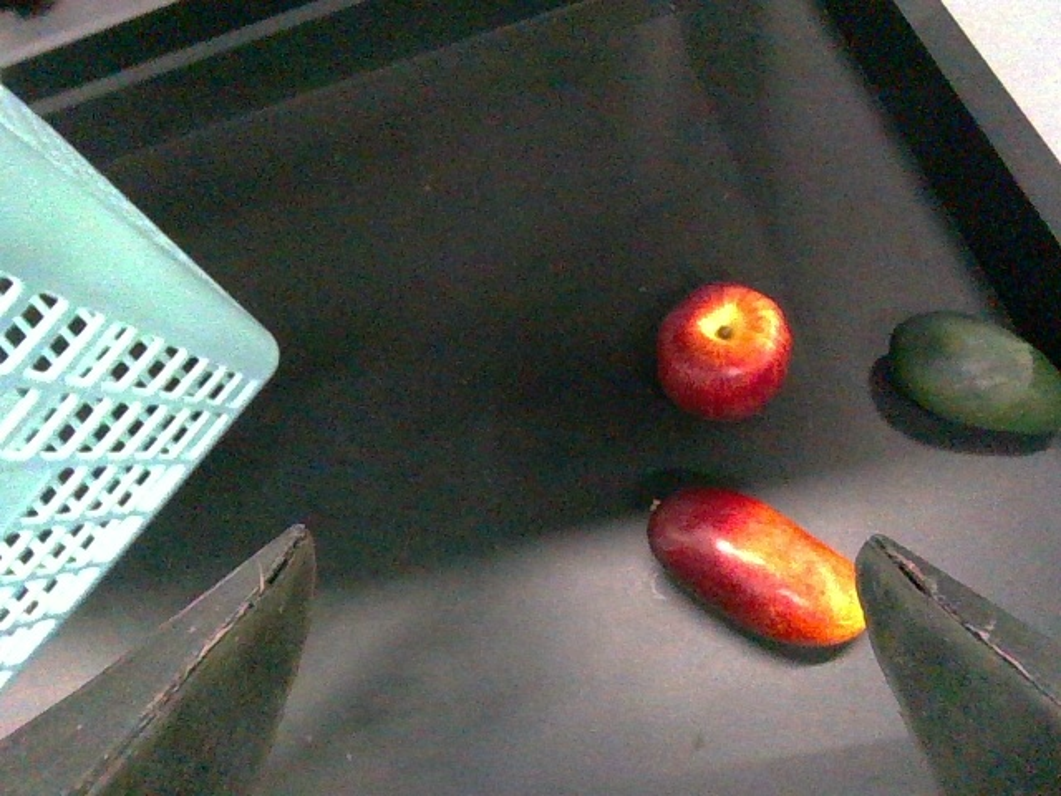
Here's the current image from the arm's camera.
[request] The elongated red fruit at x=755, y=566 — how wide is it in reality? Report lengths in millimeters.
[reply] 61 mm.
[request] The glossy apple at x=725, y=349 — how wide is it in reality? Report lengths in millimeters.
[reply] 77 mm.
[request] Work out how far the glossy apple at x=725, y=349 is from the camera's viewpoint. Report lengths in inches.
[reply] 15.0 in.
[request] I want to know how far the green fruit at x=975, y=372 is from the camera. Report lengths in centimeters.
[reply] 35.9 cm.
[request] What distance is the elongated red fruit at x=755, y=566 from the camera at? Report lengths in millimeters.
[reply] 341 mm.
